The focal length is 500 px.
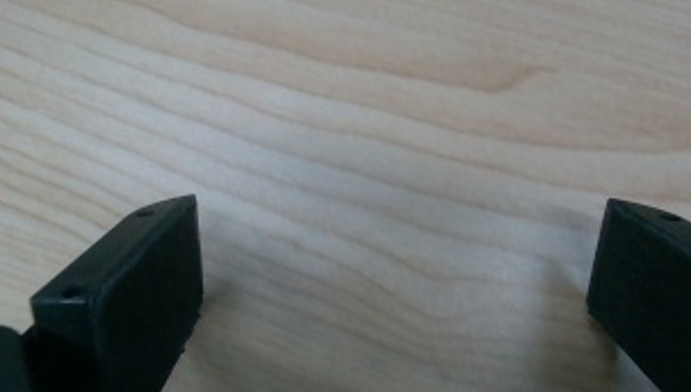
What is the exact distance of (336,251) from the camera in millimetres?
108

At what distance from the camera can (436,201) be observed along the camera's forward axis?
0.372ft

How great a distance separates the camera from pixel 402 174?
11.7cm

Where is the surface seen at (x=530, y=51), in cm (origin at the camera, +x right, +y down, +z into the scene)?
(5.0, -3.9, 13.5)

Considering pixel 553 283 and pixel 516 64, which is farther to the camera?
pixel 516 64

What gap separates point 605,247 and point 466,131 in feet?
0.155

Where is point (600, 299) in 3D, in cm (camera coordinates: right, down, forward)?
(5.1, 2.1, 9.9)

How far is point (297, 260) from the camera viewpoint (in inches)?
4.21

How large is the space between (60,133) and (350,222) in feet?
0.251

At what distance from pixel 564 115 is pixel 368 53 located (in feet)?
0.175

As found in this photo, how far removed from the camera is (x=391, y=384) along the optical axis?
3.74 inches

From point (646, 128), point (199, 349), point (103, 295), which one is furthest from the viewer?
point (646, 128)

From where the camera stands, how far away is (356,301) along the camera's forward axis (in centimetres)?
10.3

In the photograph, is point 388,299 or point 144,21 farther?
point 144,21

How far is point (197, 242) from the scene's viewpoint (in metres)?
0.089

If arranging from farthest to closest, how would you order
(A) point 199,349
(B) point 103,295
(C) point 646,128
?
1. (C) point 646,128
2. (A) point 199,349
3. (B) point 103,295

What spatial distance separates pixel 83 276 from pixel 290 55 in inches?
3.47

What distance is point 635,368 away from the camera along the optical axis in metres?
0.096

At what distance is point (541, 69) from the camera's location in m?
0.132

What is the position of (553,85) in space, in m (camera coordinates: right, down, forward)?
(0.054, -0.029, 0.129)

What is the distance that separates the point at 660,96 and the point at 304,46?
0.094 meters

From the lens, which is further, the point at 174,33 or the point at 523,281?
the point at 174,33

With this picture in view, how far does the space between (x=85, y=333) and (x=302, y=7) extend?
0.112 m
